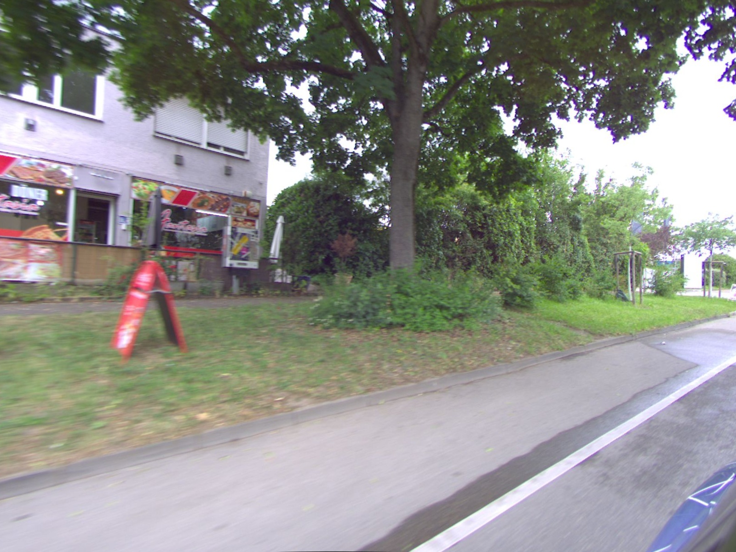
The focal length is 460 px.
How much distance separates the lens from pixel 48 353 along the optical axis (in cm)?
466

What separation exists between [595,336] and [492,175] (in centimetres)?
648

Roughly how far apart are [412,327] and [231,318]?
297cm

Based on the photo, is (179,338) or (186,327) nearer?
(179,338)

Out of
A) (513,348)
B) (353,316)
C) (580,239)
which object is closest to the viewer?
(353,316)

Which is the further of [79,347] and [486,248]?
[486,248]

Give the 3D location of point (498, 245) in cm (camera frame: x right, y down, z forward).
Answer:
(541, -124, 1951)

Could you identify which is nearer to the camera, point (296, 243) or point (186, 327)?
point (186, 327)

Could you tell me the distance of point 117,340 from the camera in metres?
5.20

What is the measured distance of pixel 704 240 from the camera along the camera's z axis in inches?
968

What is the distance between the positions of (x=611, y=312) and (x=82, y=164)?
608 inches

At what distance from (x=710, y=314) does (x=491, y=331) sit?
12.3 metres

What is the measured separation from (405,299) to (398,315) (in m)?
0.62

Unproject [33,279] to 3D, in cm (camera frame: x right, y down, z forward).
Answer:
(-675, 7, 876)

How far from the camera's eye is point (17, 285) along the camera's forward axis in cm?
851

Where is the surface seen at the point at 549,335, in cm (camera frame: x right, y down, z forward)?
(350, 111, 915)

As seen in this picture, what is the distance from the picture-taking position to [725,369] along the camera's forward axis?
303 inches

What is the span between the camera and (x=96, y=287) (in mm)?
9523

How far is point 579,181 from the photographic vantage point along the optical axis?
24789mm

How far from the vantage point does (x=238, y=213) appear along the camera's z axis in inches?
635

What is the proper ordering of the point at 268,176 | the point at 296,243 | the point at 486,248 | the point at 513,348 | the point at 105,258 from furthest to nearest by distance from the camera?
1. the point at 486,248
2. the point at 268,176
3. the point at 296,243
4. the point at 105,258
5. the point at 513,348

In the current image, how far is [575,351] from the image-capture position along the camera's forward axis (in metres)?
9.02

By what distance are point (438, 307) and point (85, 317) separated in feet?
18.5
